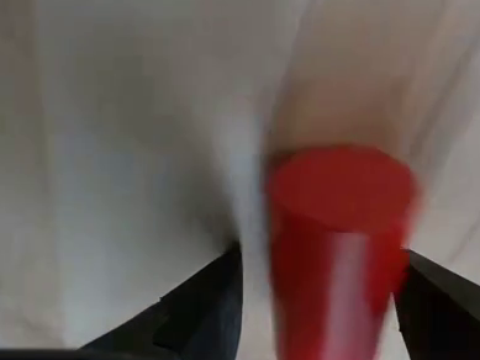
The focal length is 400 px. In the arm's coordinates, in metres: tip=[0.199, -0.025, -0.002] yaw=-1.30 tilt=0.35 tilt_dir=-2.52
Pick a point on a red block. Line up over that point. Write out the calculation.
Red block: pixel (339, 260)
Where the gripper would land: (314, 269)
Gap right in the image ≈ -0.001 m
Gap up in the image ≈ 0.024 m
Image right, in the arm's axes = (cos(yaw), sin(yaw)) = (cos(-1.30), sin(-1.30)) = (0.267, -0.964)
Image up, in the arm's axes = (-sin(yaw), cos(yaw)) = (0.964, 0.267)
Move = gap right · image right + gap up · image up = -0.001 · (0.267, -0.964) + 0.024 · (0.964, 0.267) = (0.023, 0.007) m
Target = tip + move = (0.199, -0.025) + (0.023, 0.007) = (0.222, -0.018) m
Length of the move = √(0.023² + 0.007²) = 0.024 m
Already lined up (within 0.02 m)? 0.024 ≥ 0.02, so no
